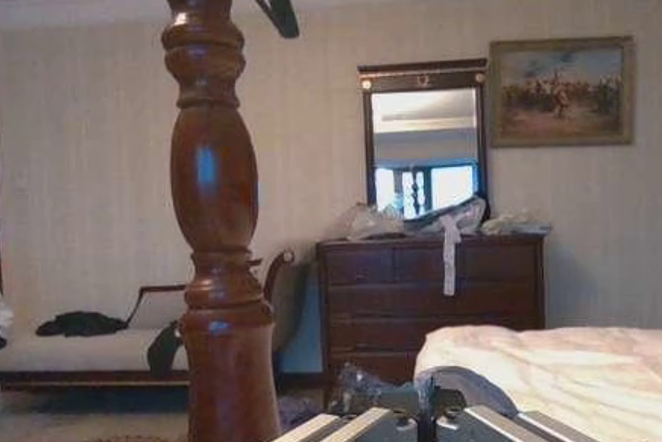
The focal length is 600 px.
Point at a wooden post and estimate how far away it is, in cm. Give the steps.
Position in the image: (226, 322)
Opposite edges: (175, 207), (257, 202)
Size in pixels = √((257 − 175)² + (207 − 202)²) = 82 px
Physical size ≈ 7.6 cm
Depth = focal length × physical size ÷ size in pixels = 600 × 7.6 ÷ 82 = 55.6 cm
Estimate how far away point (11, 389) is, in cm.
373.6
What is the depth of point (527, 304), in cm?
306.9
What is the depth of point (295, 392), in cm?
346.3
